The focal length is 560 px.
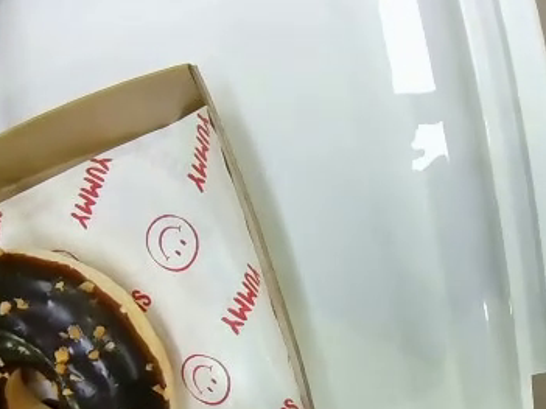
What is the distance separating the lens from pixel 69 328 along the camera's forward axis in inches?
6.26

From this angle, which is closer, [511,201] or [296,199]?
[511,201]

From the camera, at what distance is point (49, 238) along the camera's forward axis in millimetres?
179

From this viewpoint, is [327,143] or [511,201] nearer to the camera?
[511,201]

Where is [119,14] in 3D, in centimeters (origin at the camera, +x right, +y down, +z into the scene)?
(-4.8, -5.9, 16.4)

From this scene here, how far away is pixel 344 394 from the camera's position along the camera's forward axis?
172 mm

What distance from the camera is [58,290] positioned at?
16.2cm

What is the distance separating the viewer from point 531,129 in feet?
0.43

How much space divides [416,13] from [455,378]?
0.11m

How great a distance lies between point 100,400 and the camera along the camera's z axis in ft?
0.51

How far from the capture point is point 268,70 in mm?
161

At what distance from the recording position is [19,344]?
0.531ft

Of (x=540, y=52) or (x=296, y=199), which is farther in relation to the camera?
(x=296, y=199)

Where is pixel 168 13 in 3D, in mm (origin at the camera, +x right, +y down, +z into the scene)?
(-32, -58, 162)

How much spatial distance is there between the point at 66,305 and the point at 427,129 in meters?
0.12

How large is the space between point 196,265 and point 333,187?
0.05 meters
